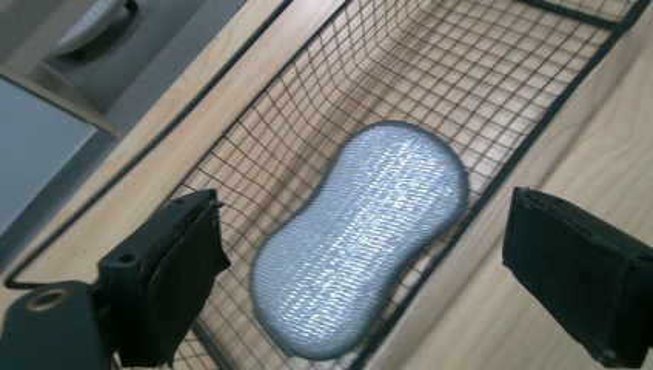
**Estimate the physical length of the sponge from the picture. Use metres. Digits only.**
0.174

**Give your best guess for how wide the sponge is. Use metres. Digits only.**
0.081

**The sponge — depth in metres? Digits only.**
0.220

